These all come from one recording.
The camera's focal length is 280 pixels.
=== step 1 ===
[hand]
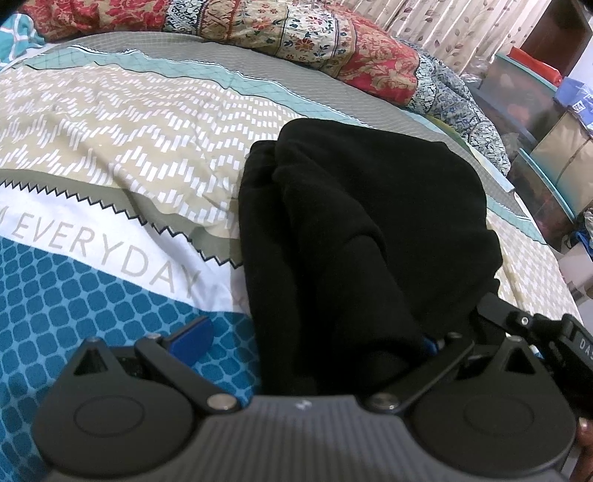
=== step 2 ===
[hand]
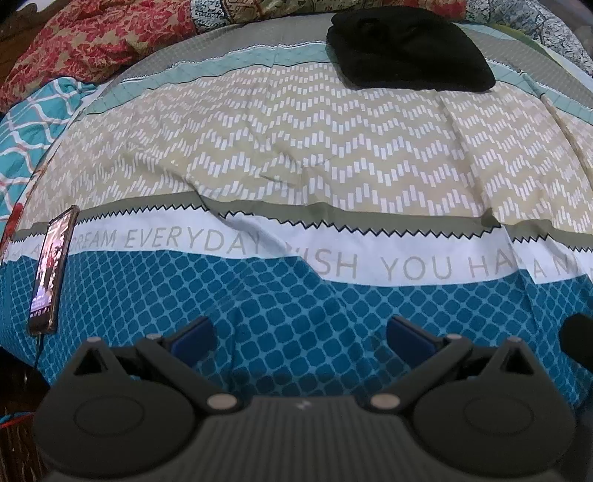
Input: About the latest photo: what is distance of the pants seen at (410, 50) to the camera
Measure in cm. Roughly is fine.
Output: 26 centimeters
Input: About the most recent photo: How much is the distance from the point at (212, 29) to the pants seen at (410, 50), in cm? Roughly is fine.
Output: 46 centimeters
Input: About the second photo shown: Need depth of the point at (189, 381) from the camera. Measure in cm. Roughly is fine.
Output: 7 centimeters
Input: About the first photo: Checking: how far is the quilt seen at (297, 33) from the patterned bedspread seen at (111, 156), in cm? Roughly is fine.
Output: 52 centimeters
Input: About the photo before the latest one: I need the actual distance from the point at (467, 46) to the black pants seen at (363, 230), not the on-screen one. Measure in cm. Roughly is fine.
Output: 157 centimeters
